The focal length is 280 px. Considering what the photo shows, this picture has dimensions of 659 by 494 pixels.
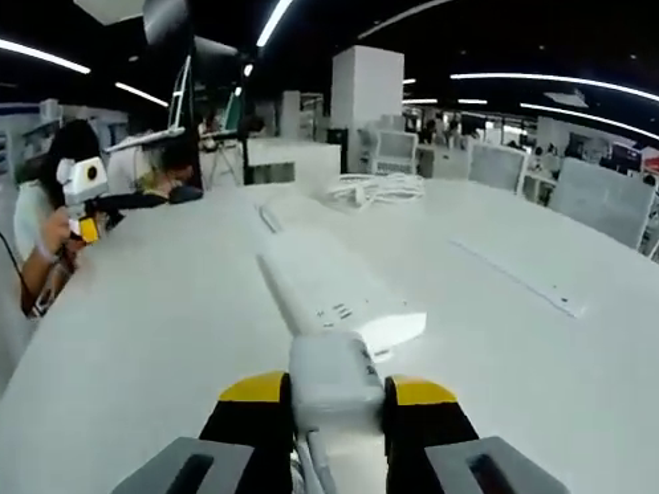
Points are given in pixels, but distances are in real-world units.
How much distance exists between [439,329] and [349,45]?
205.76 inches

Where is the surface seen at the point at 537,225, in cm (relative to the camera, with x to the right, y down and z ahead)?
(47.3, -5.3, 51.2)

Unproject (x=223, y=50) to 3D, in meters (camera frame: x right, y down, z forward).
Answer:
(-0.711, -1.303, 1.431)

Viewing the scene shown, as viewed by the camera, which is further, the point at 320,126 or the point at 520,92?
the point at 320,126

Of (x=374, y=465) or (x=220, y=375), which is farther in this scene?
(x=220, y=375)

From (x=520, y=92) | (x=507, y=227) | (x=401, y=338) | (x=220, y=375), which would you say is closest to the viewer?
(x=220, y=375)

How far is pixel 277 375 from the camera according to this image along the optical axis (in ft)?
0.327

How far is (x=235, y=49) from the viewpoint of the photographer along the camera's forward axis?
145.7 centimetres

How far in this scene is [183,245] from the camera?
1.235ft

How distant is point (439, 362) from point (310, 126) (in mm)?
5924

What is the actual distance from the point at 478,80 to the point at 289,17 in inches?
129.75

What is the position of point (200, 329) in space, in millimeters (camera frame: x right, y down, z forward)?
(-111, 70, 217)

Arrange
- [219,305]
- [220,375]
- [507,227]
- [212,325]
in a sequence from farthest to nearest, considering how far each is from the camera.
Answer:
[507,227] > [219,305] > [212,325] > [220,375]

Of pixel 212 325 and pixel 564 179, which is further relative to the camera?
pixel 564 179

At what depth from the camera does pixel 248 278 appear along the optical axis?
296mm

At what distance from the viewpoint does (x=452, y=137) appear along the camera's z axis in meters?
4.027

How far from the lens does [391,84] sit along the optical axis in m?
4.054

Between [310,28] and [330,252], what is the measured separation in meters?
4.755

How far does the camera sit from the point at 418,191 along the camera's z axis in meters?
0.609

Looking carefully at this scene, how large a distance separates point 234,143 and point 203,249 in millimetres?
1877

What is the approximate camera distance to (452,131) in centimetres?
420.4

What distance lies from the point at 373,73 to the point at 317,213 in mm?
4502

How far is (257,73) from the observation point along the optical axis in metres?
4.823
